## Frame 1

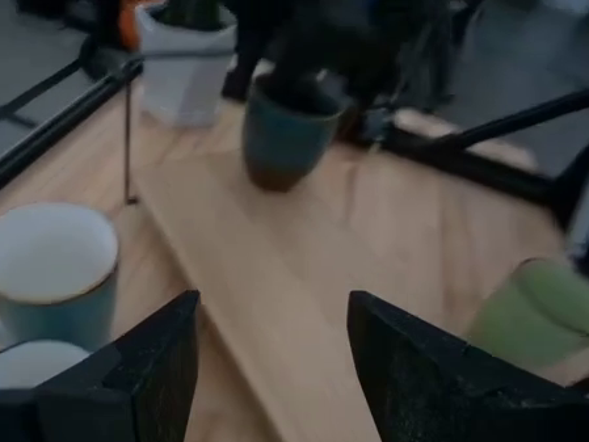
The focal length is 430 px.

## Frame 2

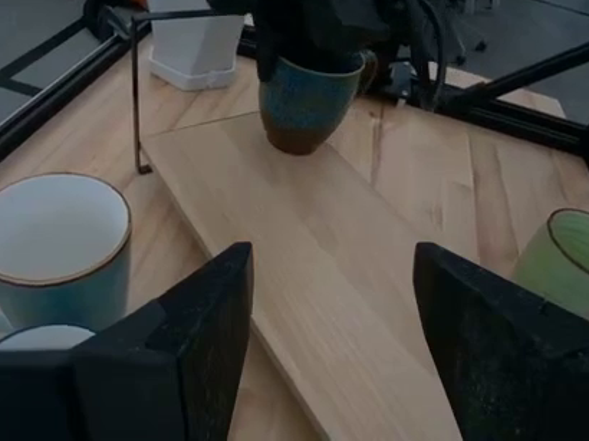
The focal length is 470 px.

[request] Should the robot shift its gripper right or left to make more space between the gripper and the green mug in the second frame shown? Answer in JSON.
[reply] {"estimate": "left"}
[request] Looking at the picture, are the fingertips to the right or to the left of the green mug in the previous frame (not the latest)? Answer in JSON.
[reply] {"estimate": "left"}
